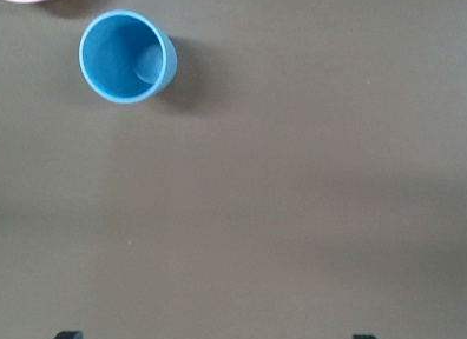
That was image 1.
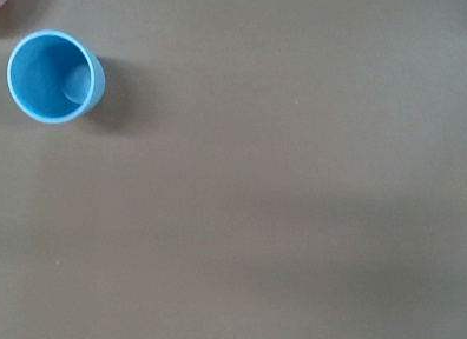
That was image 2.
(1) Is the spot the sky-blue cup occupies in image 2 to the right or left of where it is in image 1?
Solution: Left
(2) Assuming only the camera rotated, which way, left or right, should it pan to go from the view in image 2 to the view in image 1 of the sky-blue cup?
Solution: Left
